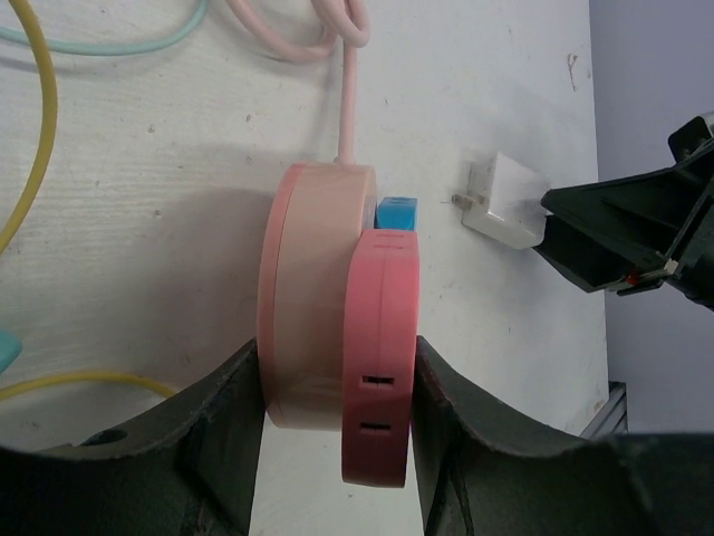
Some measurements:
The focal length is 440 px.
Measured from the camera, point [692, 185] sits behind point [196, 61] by 0.10 m.
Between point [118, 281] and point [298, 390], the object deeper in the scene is point [118, 281].
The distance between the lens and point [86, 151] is 0.15 m.
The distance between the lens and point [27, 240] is 0.13 m.
